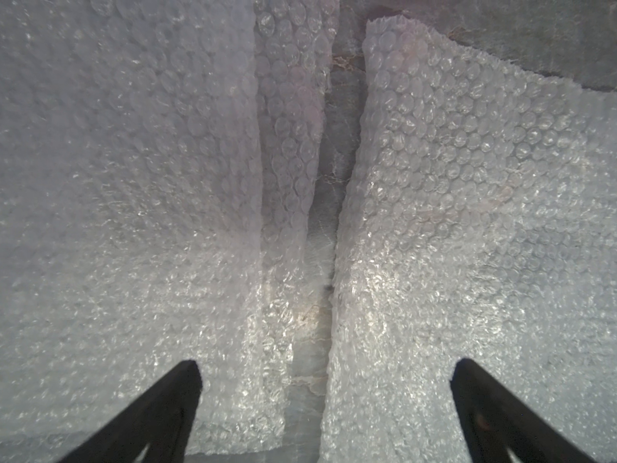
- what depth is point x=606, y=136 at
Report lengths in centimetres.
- It's roughly 18.3 cm from the lens.
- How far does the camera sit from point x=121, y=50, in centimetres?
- Around 13.2 cm.
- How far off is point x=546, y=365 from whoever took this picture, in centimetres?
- 21.1 cm, roughly.
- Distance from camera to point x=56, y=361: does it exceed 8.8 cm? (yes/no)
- Yes
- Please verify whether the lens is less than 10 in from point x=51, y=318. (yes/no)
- Yes
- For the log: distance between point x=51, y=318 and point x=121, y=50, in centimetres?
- Approximately 13.8 cm.
